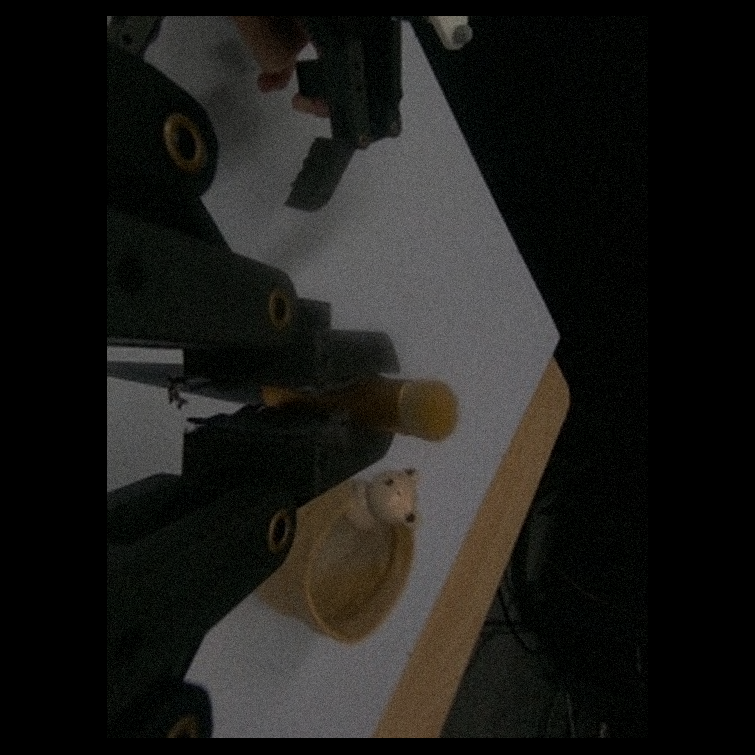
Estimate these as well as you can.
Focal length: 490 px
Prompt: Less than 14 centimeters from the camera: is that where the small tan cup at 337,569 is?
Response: no

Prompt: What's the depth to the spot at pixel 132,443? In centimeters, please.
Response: 25.8

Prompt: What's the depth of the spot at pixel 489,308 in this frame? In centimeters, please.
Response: 50.0

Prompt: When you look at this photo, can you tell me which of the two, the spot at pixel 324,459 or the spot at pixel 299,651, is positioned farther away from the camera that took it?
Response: spot at pixel 299,651

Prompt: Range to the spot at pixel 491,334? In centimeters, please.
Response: 49.8

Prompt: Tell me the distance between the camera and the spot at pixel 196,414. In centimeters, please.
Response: 28.2

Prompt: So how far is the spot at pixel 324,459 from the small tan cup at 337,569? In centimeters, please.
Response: 25.6

